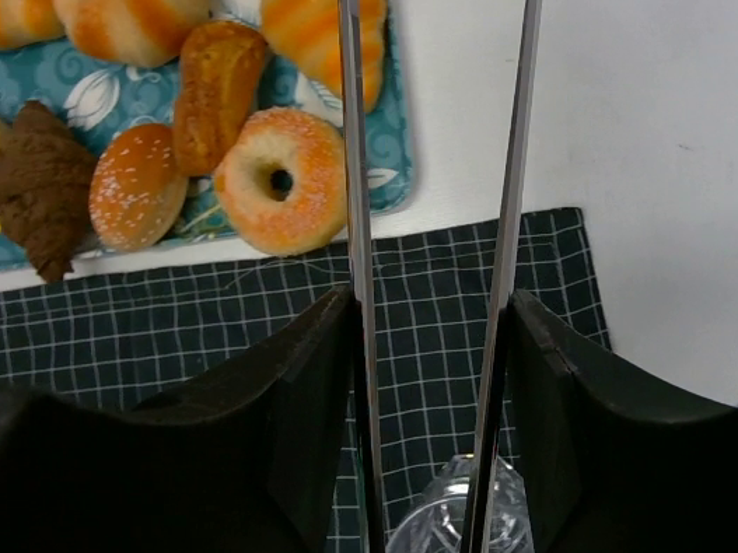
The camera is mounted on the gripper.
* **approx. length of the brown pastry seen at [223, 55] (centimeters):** 10.1
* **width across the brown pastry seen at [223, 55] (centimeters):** 4.1
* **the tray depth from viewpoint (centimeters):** 38.6
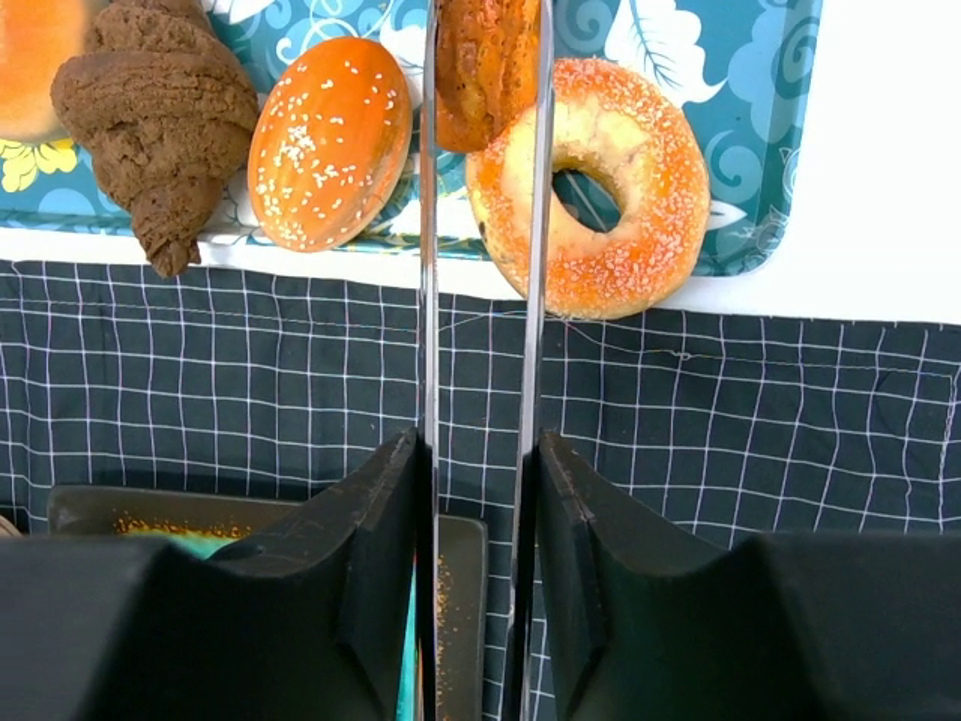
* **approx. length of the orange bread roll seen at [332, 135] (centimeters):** 8.0
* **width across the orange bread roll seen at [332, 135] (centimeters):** 5.3
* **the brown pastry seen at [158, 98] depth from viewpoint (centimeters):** 20.5
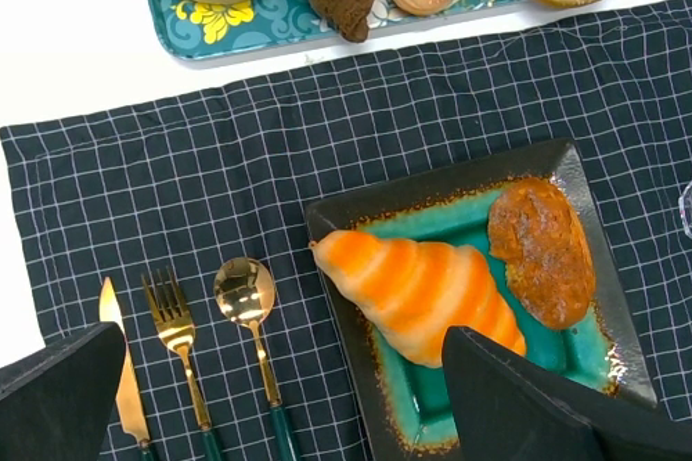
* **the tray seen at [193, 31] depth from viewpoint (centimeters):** 37.9
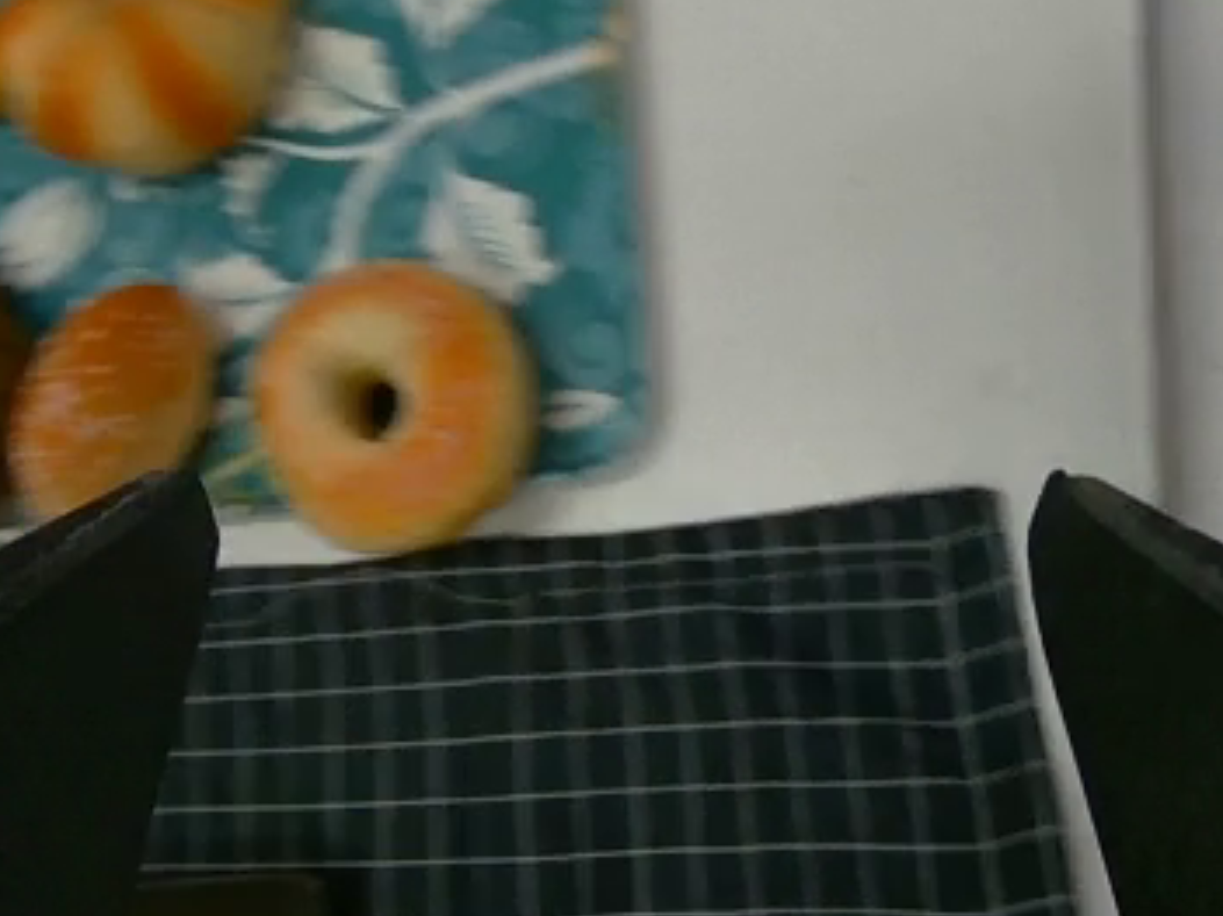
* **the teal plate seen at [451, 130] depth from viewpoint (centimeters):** 47.1
